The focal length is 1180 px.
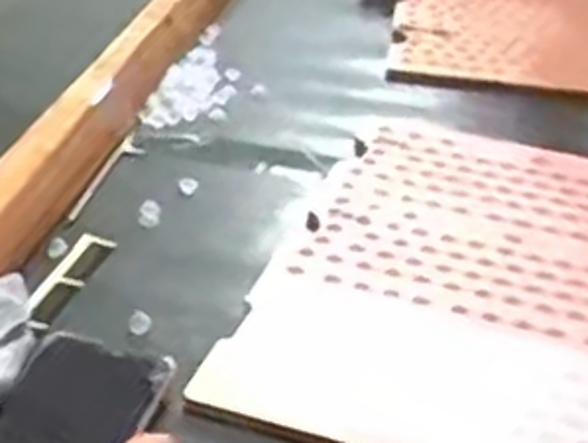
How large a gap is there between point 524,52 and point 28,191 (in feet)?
1.433

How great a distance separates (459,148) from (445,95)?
8.9 cm

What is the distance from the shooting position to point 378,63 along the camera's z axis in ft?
3.160

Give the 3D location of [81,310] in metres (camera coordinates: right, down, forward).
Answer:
(-0.126, 0.053, 0.696)

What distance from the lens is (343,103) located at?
0.908 metres

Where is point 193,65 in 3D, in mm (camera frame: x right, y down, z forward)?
(-79, -122, 935)

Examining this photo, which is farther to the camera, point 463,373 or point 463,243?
point 463,243

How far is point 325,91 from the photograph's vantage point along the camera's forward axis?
933mm

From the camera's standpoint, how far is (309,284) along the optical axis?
702mm

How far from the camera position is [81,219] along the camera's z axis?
74.6 cm

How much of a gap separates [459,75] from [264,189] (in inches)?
8.40

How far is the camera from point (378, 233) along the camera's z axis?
75.0cm

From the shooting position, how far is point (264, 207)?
2.590 feet

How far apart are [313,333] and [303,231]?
0.110 metres

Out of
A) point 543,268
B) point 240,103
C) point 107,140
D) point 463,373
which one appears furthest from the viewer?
point 240,103

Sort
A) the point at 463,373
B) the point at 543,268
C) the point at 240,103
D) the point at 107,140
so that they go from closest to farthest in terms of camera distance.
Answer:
1. the point at 463,373
2. the point at 543,268
3. the point at 107,140
4. the point at 240,103

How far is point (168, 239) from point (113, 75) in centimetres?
17.7

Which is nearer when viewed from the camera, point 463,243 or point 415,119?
point 463,243

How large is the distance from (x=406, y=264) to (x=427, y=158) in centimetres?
12.6

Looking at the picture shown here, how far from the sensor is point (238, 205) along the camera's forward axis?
791mm

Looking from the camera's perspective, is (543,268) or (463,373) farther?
(543,268)

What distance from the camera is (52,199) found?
737mm

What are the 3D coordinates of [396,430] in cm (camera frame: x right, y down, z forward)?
(5.2, 10.6, 60.0)
